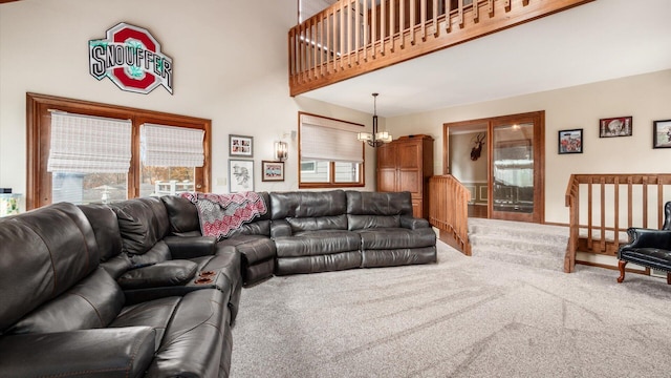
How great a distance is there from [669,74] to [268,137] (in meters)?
6.35

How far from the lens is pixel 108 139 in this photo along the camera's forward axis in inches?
146

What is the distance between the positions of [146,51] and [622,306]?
618 cm

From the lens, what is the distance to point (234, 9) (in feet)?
16.1

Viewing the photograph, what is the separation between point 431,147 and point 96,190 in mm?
6211

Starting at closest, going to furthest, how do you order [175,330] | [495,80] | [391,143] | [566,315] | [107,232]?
1. [175,330]
2. [107,232]
3. [566,315]
4. [495,80]
5. [391,143]

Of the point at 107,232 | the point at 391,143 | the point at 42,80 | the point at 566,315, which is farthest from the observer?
the point at 391,143

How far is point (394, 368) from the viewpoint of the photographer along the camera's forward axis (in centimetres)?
190

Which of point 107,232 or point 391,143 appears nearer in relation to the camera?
point 107,232

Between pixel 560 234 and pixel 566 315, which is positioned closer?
pixel 566 315

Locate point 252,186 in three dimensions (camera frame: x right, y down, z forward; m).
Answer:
(-1.47, -0.05, 5.21)

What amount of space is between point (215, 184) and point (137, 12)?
248 centimetres

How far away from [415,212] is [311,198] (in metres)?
3.00

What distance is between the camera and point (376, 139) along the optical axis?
5844 mm

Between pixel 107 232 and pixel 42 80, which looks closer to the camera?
pixel 107 232

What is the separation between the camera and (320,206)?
4.71m

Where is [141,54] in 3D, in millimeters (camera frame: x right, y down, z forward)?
(-2552, -1768, 3883)

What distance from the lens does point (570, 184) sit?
4.29 m

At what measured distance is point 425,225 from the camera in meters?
4.61

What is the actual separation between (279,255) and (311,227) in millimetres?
908

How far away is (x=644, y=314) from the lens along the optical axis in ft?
8.88

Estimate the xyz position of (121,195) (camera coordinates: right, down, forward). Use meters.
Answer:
(-2.82, 0.09, 3.90)

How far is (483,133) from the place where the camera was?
8641 mm
